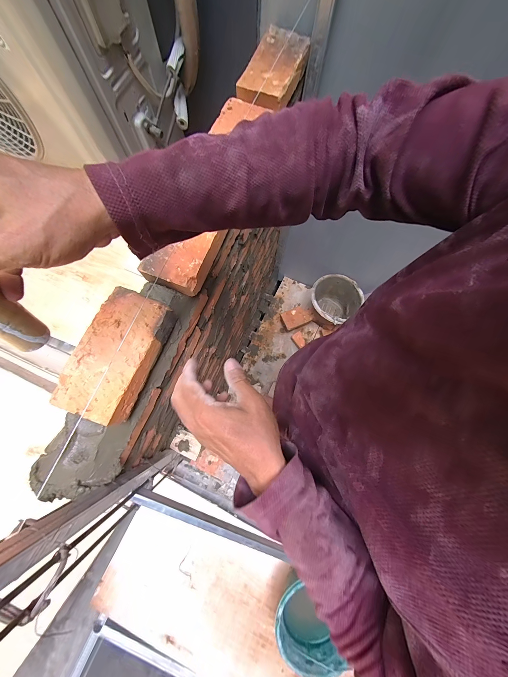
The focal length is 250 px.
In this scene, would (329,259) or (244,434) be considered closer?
(244,434)

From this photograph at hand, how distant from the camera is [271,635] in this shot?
0.925 m

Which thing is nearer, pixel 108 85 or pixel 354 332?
pixel 354 332

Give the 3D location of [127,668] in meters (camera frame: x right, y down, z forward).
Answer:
(-0.458, 1.200, 0.917)

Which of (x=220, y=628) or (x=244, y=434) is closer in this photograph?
(x=244, y=434)

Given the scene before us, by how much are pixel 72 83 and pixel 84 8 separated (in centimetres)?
9.6

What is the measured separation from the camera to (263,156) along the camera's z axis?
0.204 meters

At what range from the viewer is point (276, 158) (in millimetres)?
207

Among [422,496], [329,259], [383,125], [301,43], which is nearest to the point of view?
[422,496]

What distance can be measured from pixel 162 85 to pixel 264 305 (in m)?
0.973

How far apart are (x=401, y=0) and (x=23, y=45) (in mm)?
559

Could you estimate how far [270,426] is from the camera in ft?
0.848

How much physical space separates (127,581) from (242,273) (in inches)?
49.19

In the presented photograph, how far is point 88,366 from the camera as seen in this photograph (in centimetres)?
35.3

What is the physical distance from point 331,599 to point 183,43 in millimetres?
982

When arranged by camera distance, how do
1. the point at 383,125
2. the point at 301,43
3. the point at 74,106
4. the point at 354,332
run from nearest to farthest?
1. the point at 383,125
2. the point at 354,332
3. the point at 74,106
4. the point at 301,43

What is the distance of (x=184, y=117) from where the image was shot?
634 millimetres

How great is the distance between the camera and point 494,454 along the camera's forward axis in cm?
12.6

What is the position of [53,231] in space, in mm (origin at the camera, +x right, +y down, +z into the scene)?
(-123, -66, 154)

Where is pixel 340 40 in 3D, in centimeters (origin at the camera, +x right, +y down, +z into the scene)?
(17.1, -59.1, 50.1)

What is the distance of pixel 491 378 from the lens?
139mm

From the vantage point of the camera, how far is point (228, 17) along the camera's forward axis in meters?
0.577

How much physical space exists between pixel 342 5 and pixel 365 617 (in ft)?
2.880
